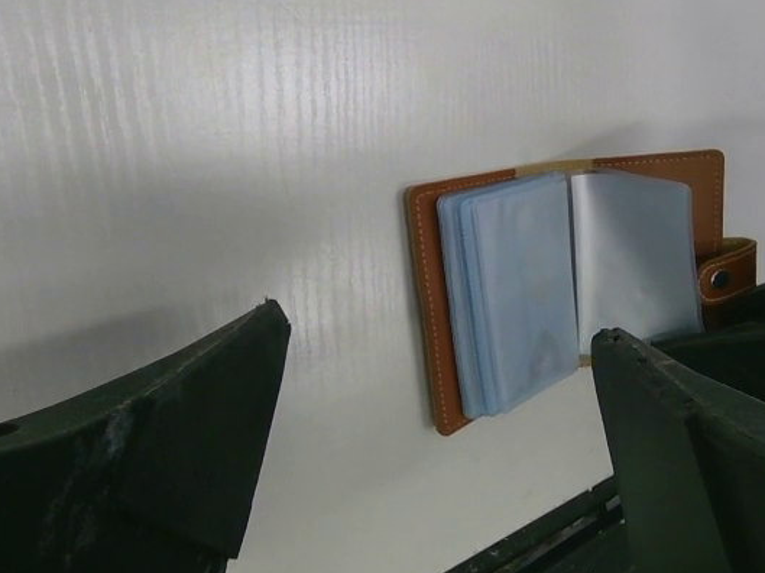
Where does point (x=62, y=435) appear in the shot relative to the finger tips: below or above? Below
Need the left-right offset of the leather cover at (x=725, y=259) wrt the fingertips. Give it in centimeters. Right: 12.7 centimeters
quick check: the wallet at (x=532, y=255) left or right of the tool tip Right
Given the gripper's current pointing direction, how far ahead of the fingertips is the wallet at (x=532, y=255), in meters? Around 0.079 meters
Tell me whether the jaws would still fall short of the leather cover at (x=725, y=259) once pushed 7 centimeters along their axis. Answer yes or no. Yes
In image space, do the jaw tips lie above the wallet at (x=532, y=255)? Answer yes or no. No
